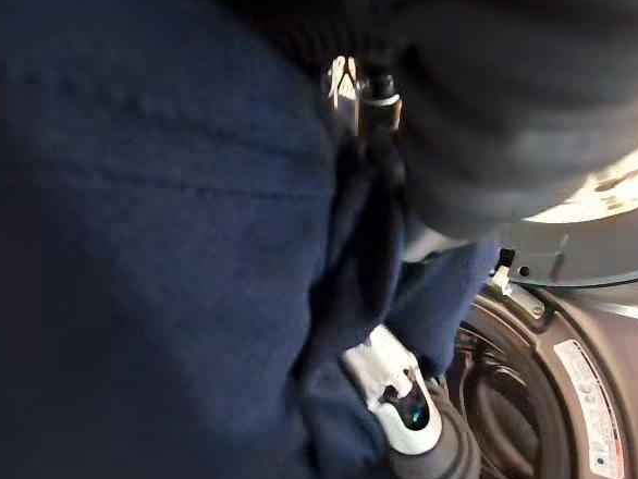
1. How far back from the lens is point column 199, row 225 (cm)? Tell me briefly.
The estimated depth of point column 199, row 225 from the camera is 7.3 cm.
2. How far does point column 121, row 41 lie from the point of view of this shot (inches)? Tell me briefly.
The distance between the lens and point column 121, row 41 is 2.5 in.
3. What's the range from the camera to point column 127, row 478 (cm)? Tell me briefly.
Seen from the camera, point column 127, row 478 lies at a depth of 7.3 cm.
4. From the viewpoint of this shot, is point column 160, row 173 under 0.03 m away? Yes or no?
No
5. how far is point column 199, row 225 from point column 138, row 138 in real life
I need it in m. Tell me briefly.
From point column 138, row 138 to point column 199, row 225 it is 0.019 m.
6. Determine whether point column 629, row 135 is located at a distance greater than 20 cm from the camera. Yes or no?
No
